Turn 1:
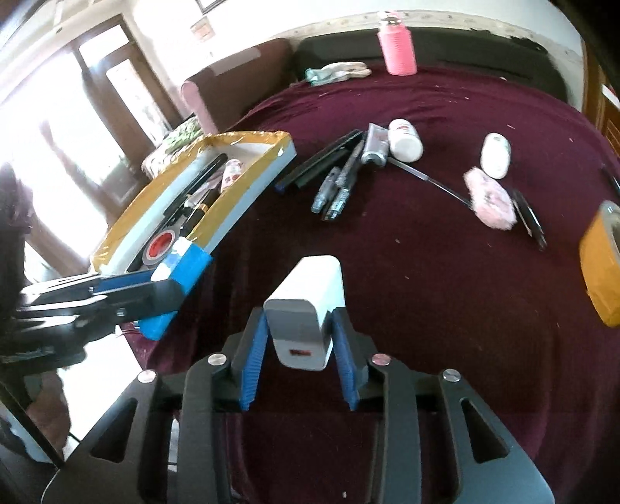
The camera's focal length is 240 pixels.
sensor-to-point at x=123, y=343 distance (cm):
20.4
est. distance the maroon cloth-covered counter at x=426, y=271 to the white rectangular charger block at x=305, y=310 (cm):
10.6
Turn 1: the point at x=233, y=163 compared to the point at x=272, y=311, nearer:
point at x=272, y=311
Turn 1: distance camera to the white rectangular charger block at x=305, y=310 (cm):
10.4
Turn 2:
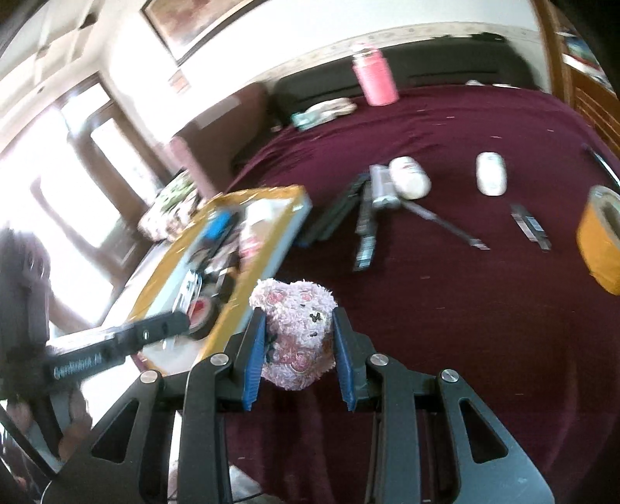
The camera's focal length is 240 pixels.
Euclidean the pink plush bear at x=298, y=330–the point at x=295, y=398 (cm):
11.0
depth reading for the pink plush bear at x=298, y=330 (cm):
10.0
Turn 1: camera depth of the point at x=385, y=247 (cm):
18.2
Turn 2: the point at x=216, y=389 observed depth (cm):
6.1
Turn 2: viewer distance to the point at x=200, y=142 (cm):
123.4
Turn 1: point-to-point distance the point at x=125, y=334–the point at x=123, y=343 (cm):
1.1
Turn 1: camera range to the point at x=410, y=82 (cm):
38.1
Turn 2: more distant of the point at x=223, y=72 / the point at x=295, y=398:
point at x=223, y=72
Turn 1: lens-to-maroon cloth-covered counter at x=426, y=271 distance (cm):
15.7
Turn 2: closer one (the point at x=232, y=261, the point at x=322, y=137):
point at x=232, y=261
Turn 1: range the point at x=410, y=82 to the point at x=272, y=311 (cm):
55.3
